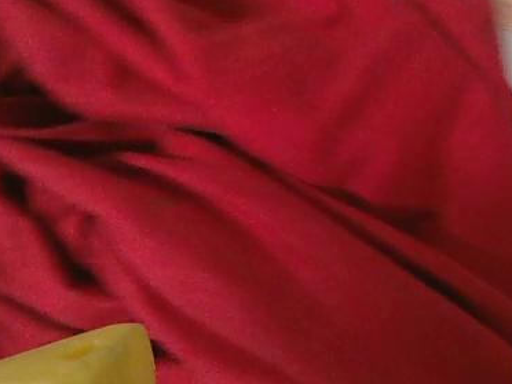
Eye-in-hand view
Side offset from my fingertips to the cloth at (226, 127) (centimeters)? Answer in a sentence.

The arm's lateral step to align the jaws with the cloth at (226, 127) is 3.9 centimeters left.

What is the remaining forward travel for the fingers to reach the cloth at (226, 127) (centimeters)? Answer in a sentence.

Looking down the gripper's axis, the fingertips are behind the cloth at (226, 127) by 11.7 centimeters.

